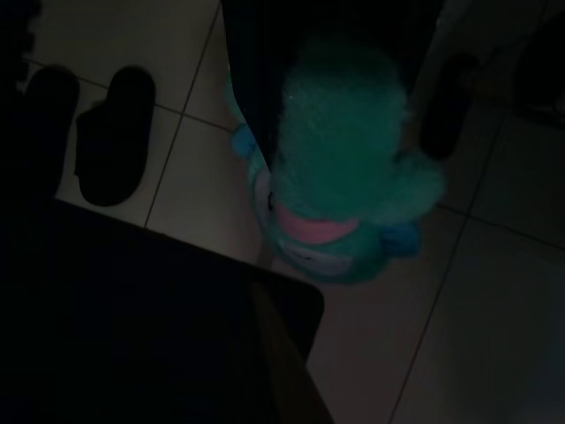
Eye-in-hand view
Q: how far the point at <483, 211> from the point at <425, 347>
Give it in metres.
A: 0.277 metres
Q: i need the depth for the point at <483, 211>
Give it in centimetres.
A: 66.6 centimetres
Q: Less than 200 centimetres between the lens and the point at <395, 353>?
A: yes
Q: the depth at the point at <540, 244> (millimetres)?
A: 665 millimetres
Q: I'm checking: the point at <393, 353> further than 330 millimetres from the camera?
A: yes
